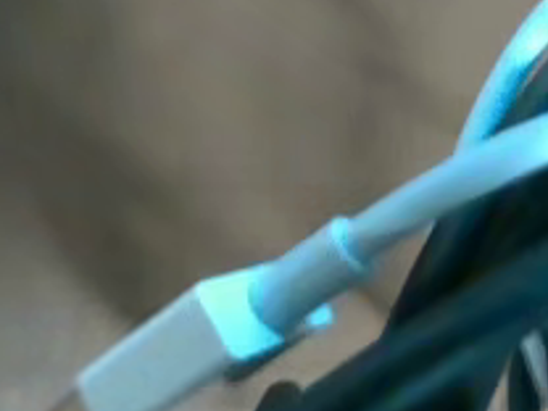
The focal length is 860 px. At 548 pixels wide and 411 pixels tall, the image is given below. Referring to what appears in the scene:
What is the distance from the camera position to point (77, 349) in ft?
0.681

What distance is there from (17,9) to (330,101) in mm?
89

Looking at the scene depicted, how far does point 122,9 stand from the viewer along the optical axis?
22.1 cm

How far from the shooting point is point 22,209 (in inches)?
8.07

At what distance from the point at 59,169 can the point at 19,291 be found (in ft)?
0.096

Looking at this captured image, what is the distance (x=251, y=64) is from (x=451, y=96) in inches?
2.80

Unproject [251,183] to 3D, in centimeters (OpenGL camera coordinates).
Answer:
(-0.6, 0.6, -23.3)

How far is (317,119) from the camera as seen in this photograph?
245 millimetres

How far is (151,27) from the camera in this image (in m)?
0.224

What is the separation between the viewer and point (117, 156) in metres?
0.216

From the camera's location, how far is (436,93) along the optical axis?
26.6cm

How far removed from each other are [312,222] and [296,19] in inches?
2.32

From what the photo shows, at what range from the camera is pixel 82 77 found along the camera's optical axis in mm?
215

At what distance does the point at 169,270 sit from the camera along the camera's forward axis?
0.220m

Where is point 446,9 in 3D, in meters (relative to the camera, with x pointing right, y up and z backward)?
(0.057, 0.064, -0.272)

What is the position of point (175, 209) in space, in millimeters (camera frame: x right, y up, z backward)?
(-24, 0, -222)

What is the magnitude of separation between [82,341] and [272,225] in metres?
0.057
